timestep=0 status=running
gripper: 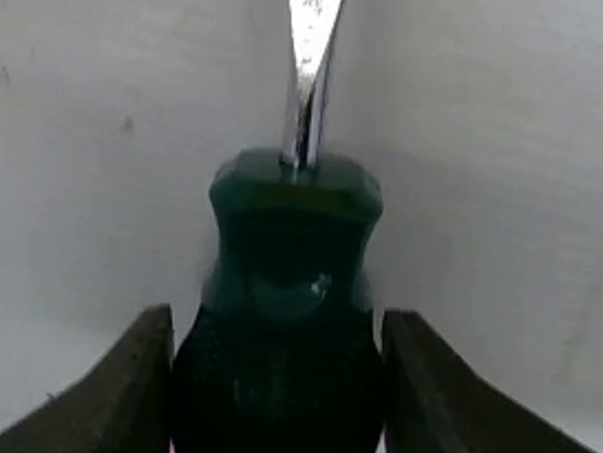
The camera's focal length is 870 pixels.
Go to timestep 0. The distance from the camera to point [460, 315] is 16 centimetres.
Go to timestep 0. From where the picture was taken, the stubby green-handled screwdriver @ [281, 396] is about 13 centimetres away.
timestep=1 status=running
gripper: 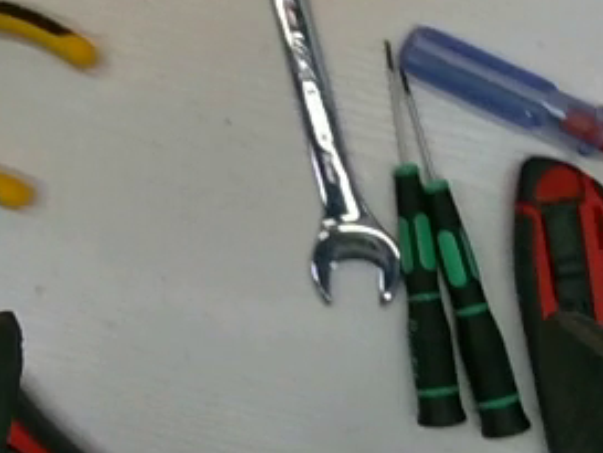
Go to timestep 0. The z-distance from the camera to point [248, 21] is 14 centimetres.
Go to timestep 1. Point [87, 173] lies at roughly 34 centimetres from the camera.
